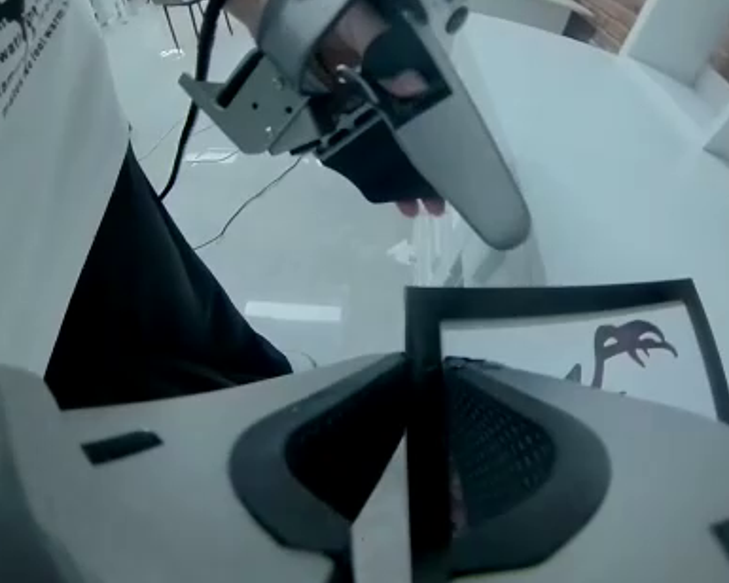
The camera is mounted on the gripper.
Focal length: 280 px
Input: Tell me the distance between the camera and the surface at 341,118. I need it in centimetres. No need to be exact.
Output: 13
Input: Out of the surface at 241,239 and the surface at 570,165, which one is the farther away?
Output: surface at 241,239
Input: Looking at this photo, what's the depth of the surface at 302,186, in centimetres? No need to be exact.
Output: 112
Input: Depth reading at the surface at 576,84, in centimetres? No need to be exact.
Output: 23
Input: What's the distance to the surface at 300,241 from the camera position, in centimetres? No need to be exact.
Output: 103
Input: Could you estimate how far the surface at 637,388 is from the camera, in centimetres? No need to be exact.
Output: 11
